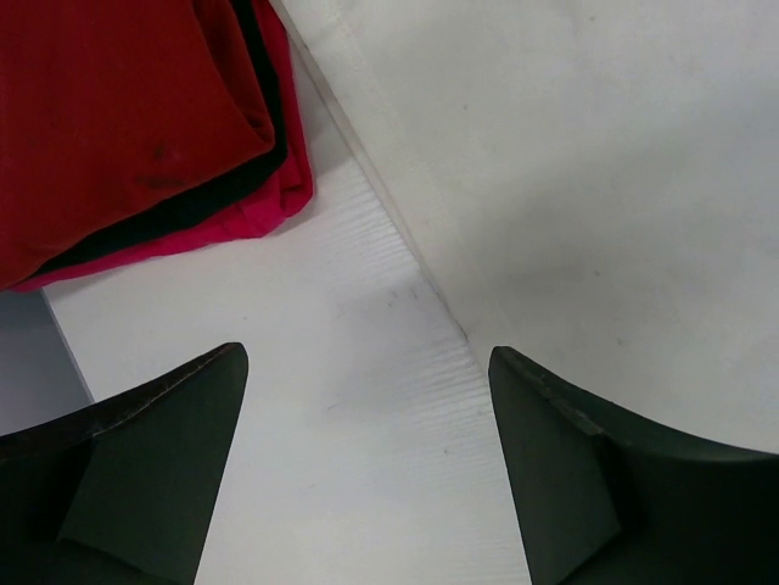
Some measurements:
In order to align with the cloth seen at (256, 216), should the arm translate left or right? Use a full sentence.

To bring the tool in line with the cloth seen at (256, 216), nudge it left.

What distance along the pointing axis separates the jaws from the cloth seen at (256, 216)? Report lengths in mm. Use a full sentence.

In the pointing direction, the distance still to close between the jaws and the cloth seen at (256, 216) is 84 mm.

